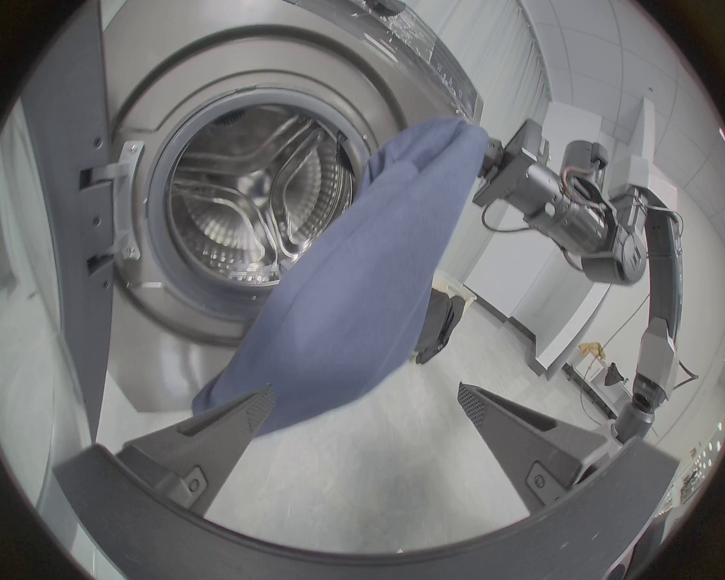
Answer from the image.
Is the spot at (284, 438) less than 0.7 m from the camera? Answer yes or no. Yes.
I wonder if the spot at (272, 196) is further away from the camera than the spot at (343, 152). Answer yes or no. Yes.
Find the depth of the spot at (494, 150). 0.147 m.
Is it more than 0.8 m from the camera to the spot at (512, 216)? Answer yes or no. Yes.
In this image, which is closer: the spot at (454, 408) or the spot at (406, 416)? The spot at (406, 416).
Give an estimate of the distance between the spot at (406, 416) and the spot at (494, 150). 0.711 m.
